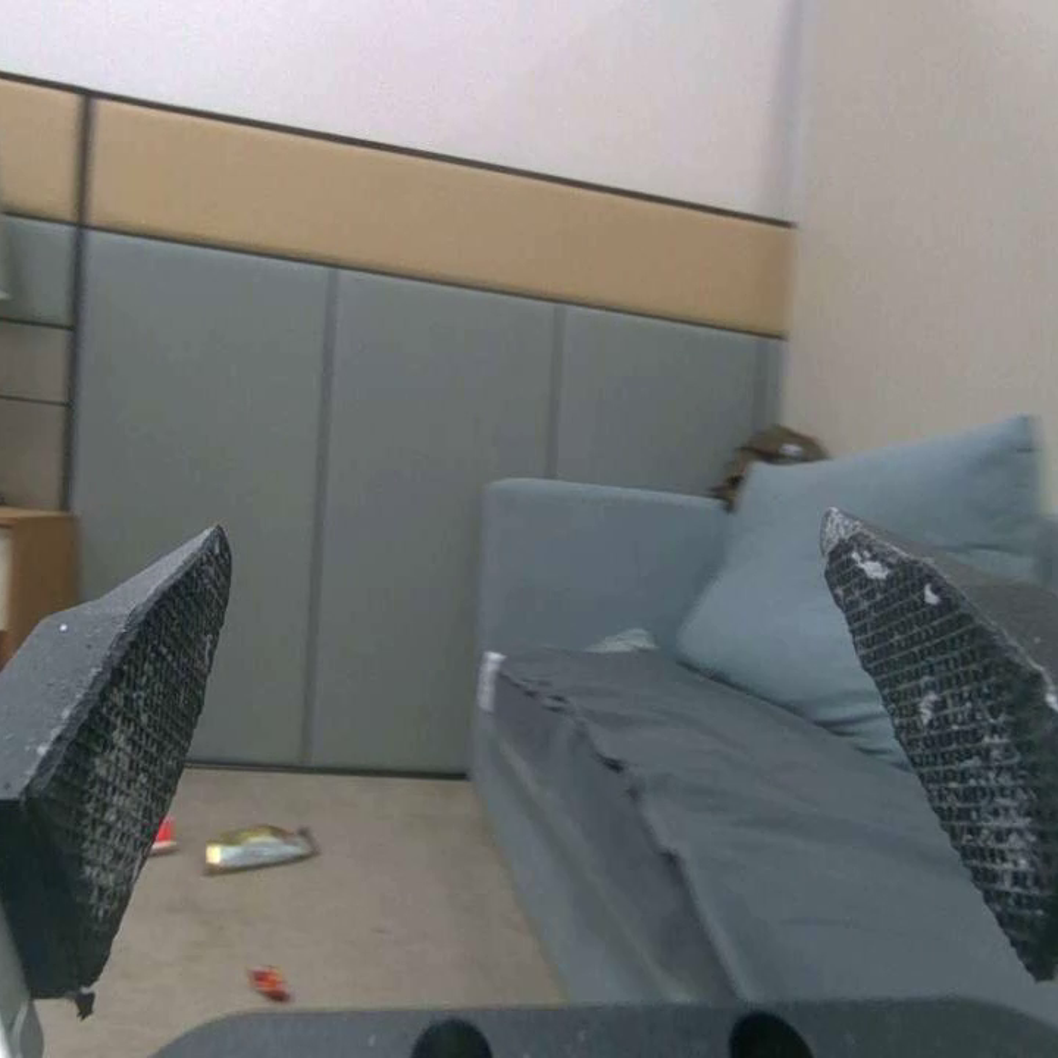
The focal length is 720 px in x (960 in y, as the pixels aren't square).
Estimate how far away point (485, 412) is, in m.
1.73
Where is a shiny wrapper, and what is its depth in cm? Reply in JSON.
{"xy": [260, 848], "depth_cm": 128.9}
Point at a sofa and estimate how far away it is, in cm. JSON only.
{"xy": [701, 763], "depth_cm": 83.4}
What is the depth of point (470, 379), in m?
1.72
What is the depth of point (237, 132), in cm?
161.9
